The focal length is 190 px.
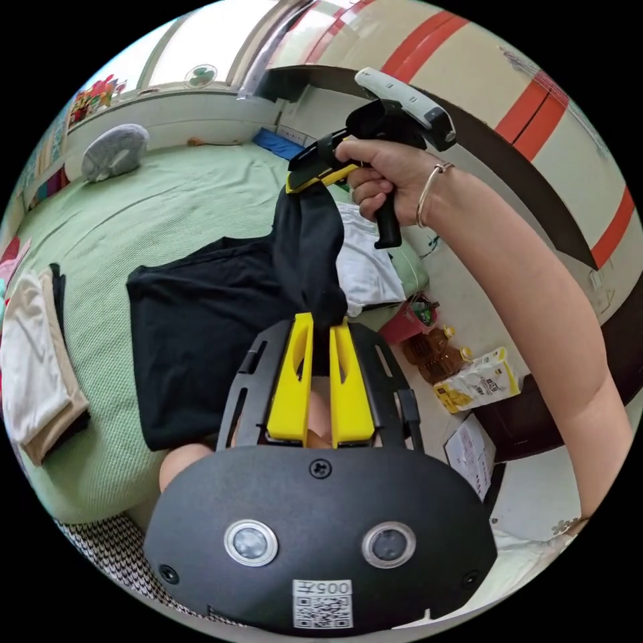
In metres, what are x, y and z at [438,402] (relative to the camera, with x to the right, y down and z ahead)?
(1.009, 0.681, 1.400)

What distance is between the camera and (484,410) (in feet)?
4.892

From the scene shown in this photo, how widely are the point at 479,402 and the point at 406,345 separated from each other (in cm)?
80.6

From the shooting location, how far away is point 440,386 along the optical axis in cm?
136.1

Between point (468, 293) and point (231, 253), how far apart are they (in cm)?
140.2

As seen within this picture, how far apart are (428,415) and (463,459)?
68.6 centimetres

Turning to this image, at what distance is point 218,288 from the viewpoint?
40.9cm

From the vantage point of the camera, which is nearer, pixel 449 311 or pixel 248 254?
pixel 248 254

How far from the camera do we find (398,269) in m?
0.859

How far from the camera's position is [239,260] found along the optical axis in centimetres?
47.3

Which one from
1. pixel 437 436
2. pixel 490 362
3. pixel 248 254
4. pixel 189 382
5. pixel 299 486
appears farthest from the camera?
pixel 437 436

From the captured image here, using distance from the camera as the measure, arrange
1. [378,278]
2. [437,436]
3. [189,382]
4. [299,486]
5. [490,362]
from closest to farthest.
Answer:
[299,486] → [189,382] → [378,278] → [490,362] → [437,436]

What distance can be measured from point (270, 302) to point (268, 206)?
0.517m

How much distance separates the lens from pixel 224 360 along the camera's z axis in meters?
0.356

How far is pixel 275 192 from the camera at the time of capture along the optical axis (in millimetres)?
784

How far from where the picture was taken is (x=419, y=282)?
967 mm

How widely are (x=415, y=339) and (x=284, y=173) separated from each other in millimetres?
1544

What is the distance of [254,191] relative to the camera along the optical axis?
2.390ft

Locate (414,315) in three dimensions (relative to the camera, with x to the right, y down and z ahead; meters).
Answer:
(0.594, -0.071, 1.156)

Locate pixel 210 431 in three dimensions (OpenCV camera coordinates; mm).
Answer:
(-229, 211, 300)

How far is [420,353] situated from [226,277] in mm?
1451

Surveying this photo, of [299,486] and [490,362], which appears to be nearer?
[299,486]

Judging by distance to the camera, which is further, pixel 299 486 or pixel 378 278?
pixel 378 278
